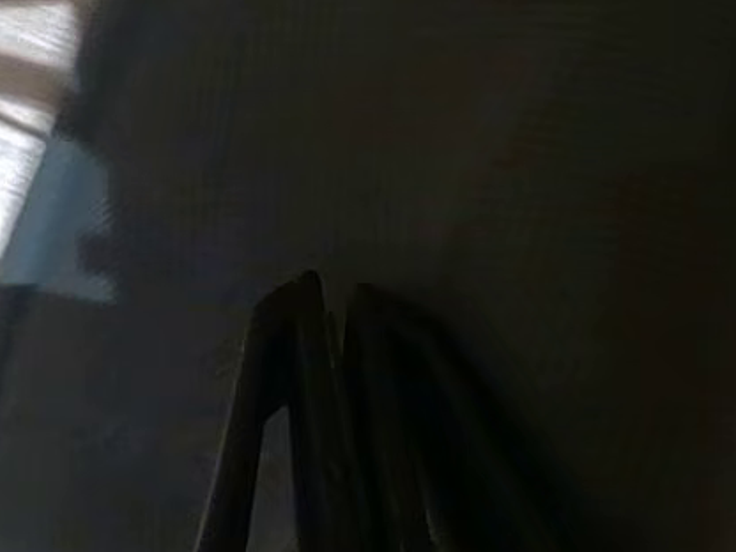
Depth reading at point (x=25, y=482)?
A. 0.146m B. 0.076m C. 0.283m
A

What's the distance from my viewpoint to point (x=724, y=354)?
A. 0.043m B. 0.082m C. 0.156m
C

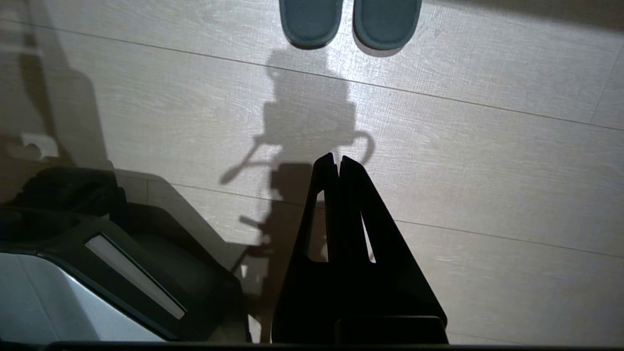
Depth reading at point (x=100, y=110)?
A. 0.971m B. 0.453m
B

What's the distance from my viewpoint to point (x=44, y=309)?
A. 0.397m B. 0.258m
B

